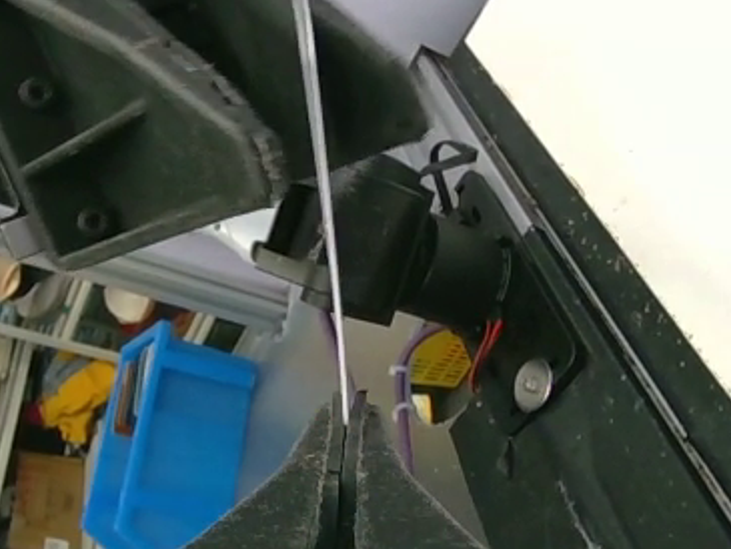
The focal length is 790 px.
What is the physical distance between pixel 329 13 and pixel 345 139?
23mm

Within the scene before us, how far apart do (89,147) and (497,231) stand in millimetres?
360

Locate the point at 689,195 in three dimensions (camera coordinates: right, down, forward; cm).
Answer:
(15.6, -3.8, 37.5)

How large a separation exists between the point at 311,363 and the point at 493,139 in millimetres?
270

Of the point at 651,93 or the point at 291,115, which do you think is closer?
the point at 291,115

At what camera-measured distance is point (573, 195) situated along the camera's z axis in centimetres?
45.4

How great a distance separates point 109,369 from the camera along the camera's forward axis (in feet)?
8.038

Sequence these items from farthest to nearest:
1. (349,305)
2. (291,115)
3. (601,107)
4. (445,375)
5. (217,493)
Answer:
(217,493), (445,375), (601,107), (349,305), (291,115)

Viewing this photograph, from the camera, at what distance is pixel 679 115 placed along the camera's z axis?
1.302ft

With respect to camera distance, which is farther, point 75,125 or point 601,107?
point 601,107

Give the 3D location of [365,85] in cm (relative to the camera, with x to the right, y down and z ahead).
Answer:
(0.0, -3.3, 14.1)

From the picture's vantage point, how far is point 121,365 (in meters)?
0.859

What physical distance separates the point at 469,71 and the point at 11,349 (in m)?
2.284

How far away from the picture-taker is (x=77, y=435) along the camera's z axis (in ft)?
7.904

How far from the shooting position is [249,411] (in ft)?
2.645

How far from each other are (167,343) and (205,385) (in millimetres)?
57

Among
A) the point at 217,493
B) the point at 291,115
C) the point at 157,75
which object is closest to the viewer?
the point at 157,75

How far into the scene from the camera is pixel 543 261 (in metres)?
0.457

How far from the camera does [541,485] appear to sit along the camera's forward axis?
0.401 meters

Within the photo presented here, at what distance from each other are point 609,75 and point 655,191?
95 millimetres

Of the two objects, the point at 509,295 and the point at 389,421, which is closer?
the point at 509,295

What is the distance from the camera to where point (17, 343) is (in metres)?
2.518

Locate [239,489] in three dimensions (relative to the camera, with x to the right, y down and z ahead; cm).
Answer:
(-12.4, 21.3, 76.9)
